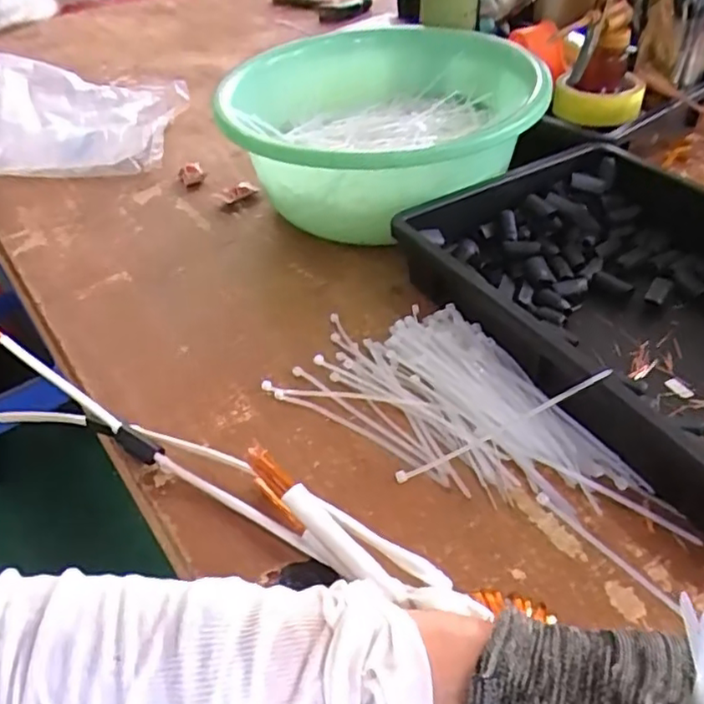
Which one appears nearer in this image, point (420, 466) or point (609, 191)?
point (420, 466)

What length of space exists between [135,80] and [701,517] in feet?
3.13

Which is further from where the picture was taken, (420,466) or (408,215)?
(408,215)

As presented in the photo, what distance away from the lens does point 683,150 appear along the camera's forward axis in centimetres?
72.1

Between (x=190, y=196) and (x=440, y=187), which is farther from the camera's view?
(x=190, y=196)

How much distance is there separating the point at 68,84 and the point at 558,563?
753mm

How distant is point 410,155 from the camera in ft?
1.66

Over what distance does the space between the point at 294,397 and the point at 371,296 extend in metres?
0.13

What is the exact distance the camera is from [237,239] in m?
0.66

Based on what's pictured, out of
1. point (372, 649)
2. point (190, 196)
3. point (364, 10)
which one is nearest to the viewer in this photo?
point (372, 649)

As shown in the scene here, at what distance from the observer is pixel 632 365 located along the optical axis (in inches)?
18.41

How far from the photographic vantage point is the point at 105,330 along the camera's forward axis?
0.56m

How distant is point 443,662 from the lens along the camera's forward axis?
0.23 m

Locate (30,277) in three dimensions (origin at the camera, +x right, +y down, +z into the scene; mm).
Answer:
(-303, -71, 601)

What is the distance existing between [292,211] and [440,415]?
0.894 feet

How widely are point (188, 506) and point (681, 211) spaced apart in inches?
19.10

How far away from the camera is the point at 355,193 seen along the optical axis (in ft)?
1.80

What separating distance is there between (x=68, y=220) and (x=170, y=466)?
39.6cm

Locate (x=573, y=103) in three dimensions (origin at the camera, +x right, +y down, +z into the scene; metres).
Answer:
(0.245, -0.275, 0.706)

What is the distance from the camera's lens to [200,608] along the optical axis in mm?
254

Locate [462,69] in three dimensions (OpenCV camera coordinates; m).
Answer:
(0.123, -0.314, 0.708)

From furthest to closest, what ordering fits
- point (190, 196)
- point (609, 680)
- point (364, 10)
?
1. point (364, 10)
2. point (190, 196)
3. point (609, 680)

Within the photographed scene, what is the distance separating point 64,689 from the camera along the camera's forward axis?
24.0cm
